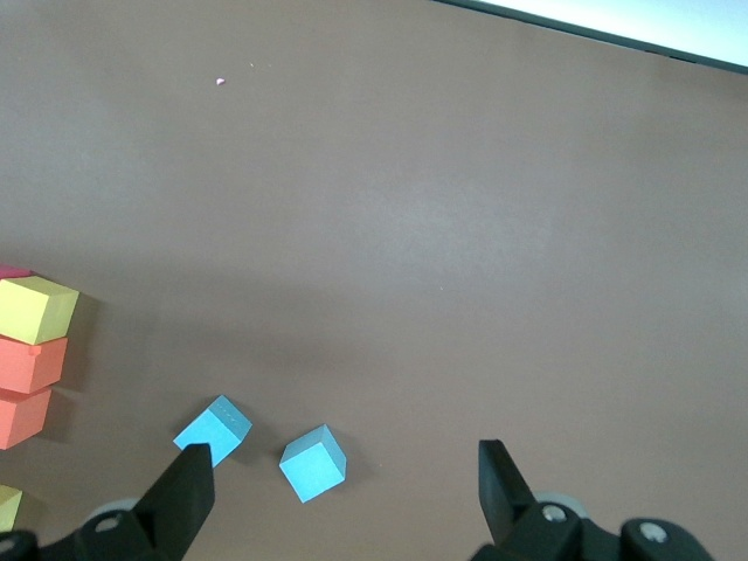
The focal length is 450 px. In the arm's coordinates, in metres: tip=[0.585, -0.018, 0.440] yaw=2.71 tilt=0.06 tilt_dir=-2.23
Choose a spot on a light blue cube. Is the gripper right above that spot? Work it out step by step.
Light blue cube: pixel (312, 462)
Where the gripper would land: (361, 308)
Error right in the picture ≈ -0.063 m
Error up in the picture ≈ -0.185 m
Picture right, in the arm's axes = (cos(yaw), sin(yaw)) = (cos(2.71), sin(2.71)) = (-0.908, 0.418)
Picture up, in the arm's axes = (-sin(yaw), cos(yaw)) = (-0.418, -0.908)
Move = error right * picture right + error up * picture up = -0.063 * (-0.908, 0.418) + (-0.185) * (-0.418, -0.908) = (0.135, 0.142) m
New position = tip + move = (0.585, -0.018) + (0.135, 0.142) = (0.720, 0.124) m
Distance to move = sqrt(0.135^2 + 0.142^2) = 0.196 m
Lined up (within 0.02 m)? 0.196 >= 0.02, so no
